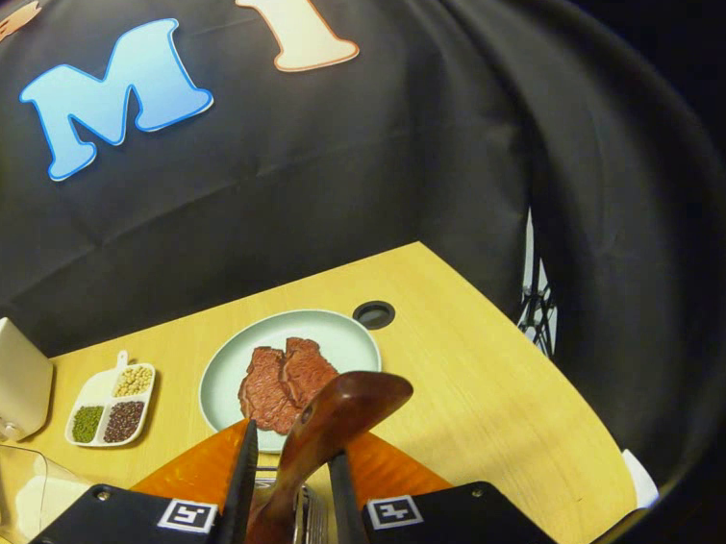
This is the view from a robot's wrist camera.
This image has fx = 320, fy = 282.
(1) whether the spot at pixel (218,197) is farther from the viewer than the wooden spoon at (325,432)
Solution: yes
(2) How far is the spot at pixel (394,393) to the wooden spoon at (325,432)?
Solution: It comes to 2.8 cm.
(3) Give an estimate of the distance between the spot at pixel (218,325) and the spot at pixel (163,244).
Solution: My estimate is 21.9 cm.
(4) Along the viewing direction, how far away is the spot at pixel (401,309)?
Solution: 39.9 cm, roughly.
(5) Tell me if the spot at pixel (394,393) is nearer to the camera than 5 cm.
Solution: no
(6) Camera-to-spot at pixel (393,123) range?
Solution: About 50.9 cm.
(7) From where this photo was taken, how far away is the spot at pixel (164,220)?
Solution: I'd estimate 46.4 cm.
